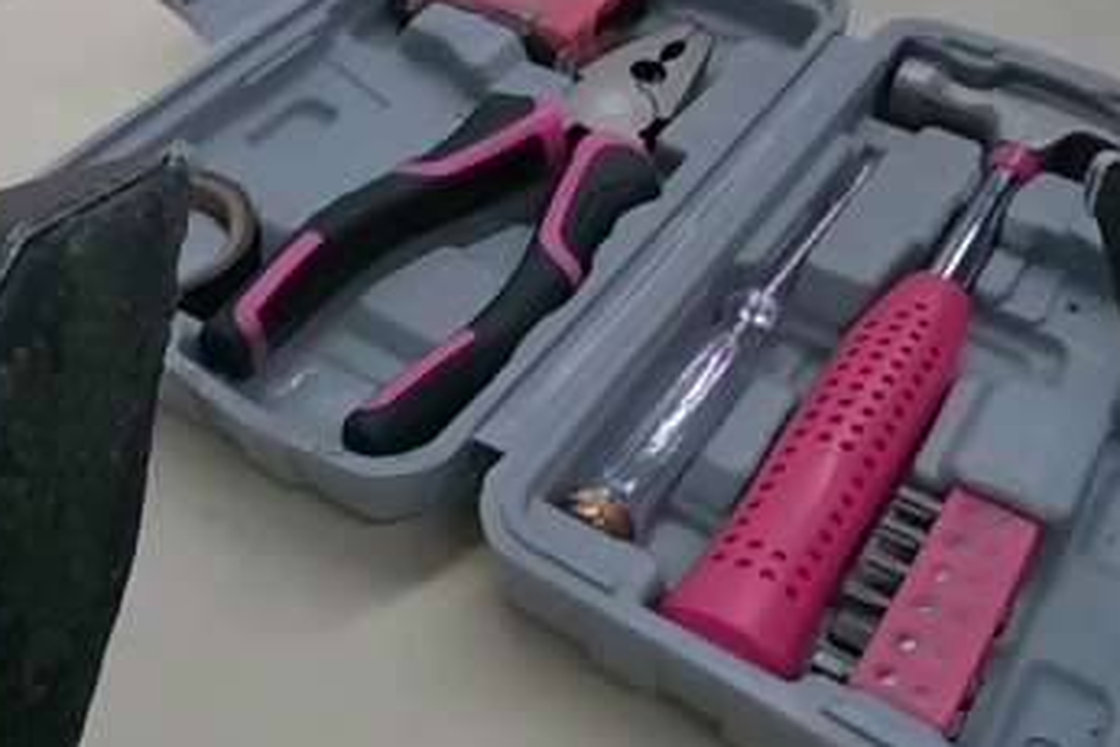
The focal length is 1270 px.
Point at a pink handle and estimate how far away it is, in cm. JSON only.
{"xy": [754, 595], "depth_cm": 19.7}
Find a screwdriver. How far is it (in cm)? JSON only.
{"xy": [647, 466], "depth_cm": 22.4}
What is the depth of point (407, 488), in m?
0.222
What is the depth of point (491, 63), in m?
0.318
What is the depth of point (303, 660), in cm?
20.8
